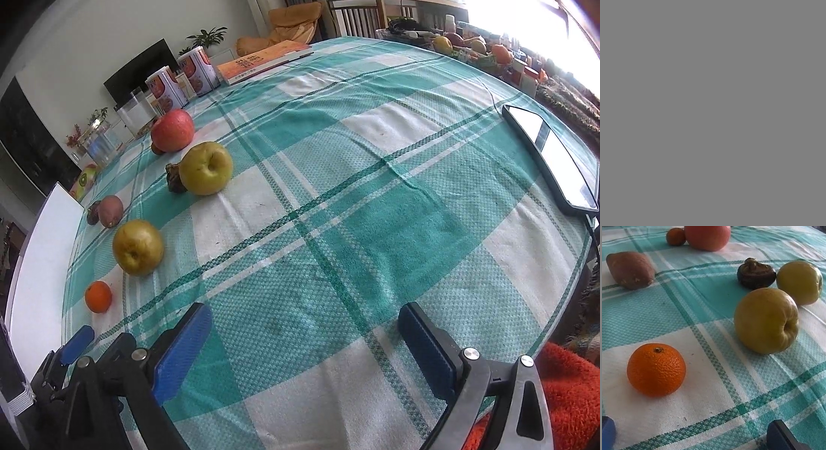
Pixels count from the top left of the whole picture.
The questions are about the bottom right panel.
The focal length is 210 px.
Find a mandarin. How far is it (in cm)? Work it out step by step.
Position in the image: (656, 369)
Edges: (628, 360), (684, 379)
Span in the image = √((684 − 628)² + (379 − 360)²) = 59 px
Actual span ≈ 3.4 cm
Distance from the camera = focal length × actual span / span in the image = 210 × 3.4 / 59 = 12.1 cm
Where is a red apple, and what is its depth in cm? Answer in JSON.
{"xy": [708, 230], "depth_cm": 24.2}
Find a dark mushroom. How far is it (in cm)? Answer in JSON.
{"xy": [755, 274], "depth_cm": 19.9}
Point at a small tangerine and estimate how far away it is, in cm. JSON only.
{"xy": [675, 236], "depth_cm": 27.4}
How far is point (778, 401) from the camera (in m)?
0.128
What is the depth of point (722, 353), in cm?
15.1
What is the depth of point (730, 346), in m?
0.157
